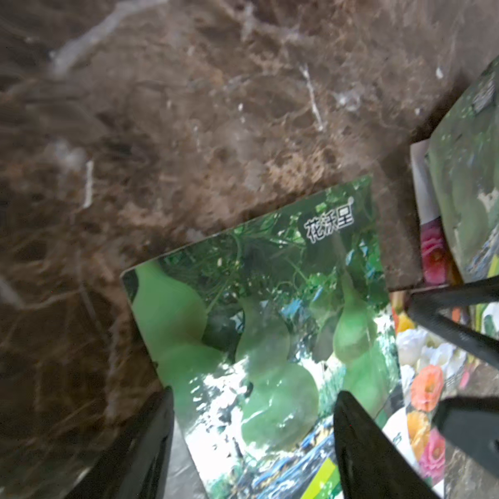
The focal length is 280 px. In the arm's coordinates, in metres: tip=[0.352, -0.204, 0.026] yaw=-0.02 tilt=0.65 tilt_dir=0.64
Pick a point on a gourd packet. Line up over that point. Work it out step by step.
Gourd packet: at (255, 311)
Going straight down, the gripper lands at: (229, 384)
Offset right in the image ≈ 0.010 m
Offset up in the image ≈ 0.026 m
Image right, in the arm's axes = (cos(yaw), sin(yaw)) = (cos(-0.02), sin(-0.02)) = (1.000, -0.020)
Image up, in the arm's axes = (-sin(yaw), cos(yaw)) = (0.020, 1.000)
Move = offset right · image right + offset up · image up = 0.010 · (1.000, -0.020) + 0.026 · (0.020, 1.000) = (0.011, 0.026) m
Goal = tip + move = (0.352, -0.204) + (0.011, 0.026) = (0.363, -0.178) m
Distance to move = √(0.011² + 0.026²) = 0.028 m
Lined up to begin with (within 0.02 m)? 0.028 ≥ 0.02, so no
